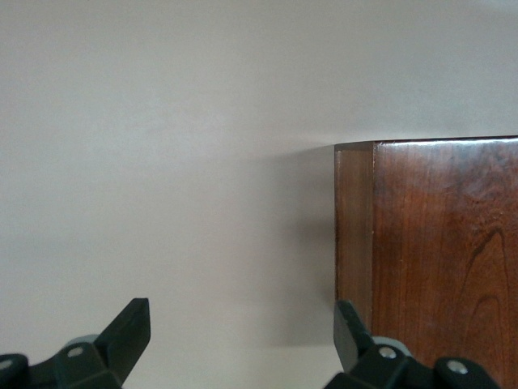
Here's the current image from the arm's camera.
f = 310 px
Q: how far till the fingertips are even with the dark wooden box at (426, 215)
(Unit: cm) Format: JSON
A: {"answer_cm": 23.0}
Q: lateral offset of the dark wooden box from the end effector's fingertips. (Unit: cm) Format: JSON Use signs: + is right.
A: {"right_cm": 21.7}
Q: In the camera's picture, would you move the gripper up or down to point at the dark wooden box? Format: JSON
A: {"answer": "up"}
